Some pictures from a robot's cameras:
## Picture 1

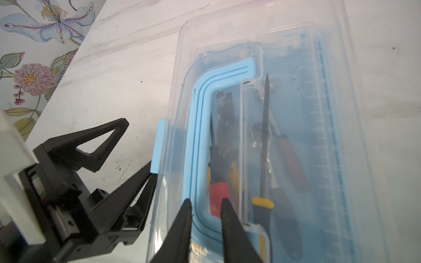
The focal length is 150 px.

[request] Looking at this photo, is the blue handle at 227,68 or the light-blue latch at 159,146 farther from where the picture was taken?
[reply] the light-blue latch
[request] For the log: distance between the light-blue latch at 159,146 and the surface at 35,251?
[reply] approx. 4.7 inches
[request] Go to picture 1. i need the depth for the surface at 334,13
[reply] approx. 9.2 inches
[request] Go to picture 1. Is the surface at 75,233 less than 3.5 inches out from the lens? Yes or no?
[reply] no
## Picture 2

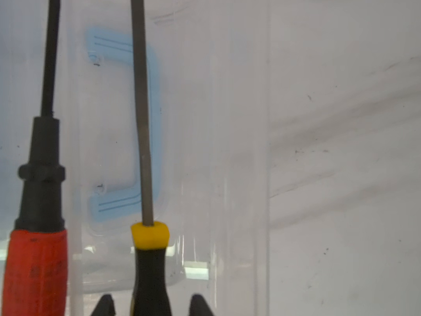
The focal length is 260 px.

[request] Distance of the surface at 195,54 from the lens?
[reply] approx. 8.4 inches
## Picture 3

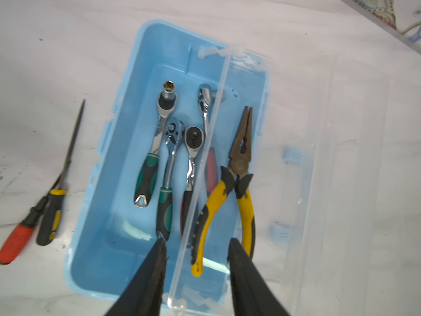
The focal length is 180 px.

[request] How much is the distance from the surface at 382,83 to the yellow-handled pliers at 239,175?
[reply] approx. 14.1 inches
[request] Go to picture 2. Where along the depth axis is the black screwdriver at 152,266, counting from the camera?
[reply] approx. 3.2 inches
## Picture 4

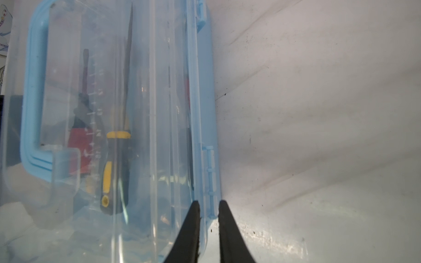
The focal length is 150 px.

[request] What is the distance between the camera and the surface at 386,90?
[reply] approx. 5.4 inches
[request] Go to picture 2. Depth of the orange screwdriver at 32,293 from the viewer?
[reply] approx. 2.6 inches
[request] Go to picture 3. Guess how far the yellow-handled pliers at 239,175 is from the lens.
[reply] approx. 7.1 inches
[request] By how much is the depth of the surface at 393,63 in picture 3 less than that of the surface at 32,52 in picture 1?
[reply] 2.8 inches
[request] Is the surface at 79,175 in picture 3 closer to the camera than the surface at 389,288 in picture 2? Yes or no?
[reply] yes
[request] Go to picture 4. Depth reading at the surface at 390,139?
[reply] approx. 5.3 inches
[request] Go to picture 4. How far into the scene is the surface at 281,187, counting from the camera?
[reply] approx. 6.4 inches
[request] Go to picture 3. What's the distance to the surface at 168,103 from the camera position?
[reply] approx. 9.3 inches
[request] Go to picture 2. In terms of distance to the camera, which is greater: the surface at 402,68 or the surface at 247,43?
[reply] the surface at 402,68
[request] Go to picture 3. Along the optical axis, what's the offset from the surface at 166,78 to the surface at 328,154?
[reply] approx. 2.3 inches
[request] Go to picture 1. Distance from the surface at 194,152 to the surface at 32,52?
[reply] approx. 24.5 inches
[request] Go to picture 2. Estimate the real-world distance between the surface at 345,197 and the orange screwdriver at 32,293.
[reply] approx. 10.3 inches
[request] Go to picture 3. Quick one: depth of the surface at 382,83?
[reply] approx. 13.6 inches
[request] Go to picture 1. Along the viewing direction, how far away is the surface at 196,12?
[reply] approx. 13.3 inches
